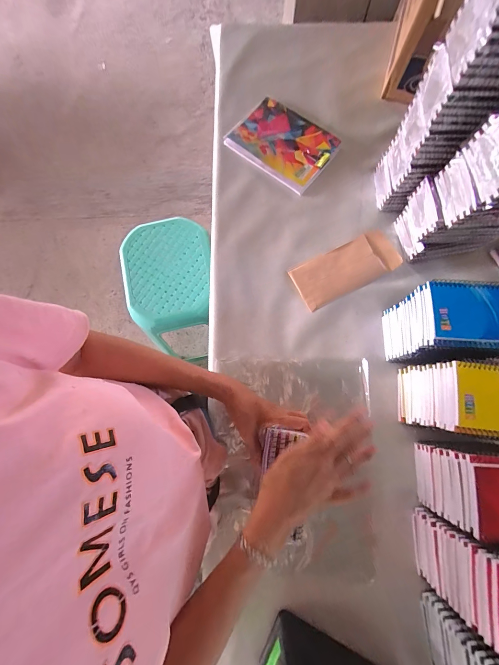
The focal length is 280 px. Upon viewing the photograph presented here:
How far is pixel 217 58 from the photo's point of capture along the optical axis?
624 mm

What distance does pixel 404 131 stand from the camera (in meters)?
0.444

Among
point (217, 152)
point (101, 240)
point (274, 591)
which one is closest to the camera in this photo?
point (274, 591)

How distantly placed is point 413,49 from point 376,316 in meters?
0.476

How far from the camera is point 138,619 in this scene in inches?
7.55

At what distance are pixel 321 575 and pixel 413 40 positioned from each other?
910 mm

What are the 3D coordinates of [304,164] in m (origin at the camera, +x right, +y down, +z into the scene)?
(0.107, -0.329, 0.553)

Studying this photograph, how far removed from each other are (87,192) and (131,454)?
5.363 feet

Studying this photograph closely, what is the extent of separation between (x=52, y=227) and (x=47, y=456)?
5.172ft

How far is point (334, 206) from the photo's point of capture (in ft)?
1.795

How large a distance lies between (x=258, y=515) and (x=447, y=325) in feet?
1.090

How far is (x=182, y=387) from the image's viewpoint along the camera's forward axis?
40.1 cm

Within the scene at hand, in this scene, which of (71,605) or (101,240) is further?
(101,240)

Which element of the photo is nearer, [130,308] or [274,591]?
[274,591]

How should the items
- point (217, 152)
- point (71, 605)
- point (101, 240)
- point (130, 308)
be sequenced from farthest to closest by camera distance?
1. point (101, 240)
2. point (130, 308)
3. point (217, 152)
4. point (71, 605)

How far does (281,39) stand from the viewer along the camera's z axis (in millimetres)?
597

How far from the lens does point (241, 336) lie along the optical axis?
502 mm

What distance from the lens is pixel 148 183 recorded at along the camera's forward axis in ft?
4.646

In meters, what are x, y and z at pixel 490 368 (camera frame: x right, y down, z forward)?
(0.305, 0.046, 0.358)

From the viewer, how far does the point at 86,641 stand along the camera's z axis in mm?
164

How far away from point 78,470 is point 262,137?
63.5 centimetres

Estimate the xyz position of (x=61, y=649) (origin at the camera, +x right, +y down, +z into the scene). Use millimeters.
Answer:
(-102, 172, 153)

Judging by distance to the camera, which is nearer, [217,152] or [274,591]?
[274,591]
